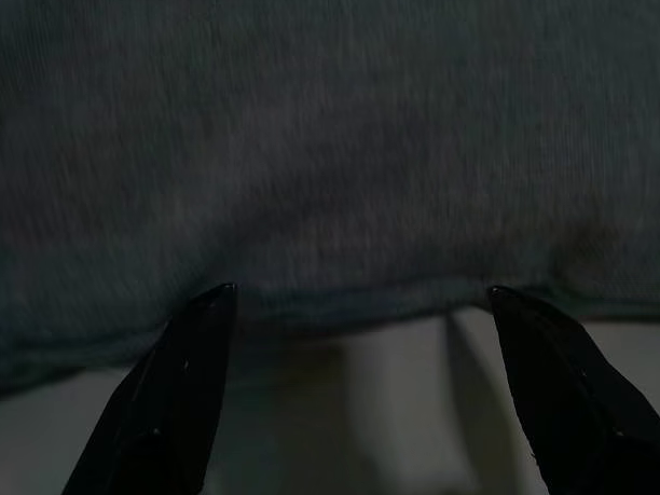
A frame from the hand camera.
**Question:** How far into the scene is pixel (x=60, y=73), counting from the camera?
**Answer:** 0.101 m.

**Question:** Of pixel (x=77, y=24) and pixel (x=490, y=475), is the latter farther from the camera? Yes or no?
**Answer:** Yes.

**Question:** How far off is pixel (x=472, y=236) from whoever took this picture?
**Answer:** 0.112 m.

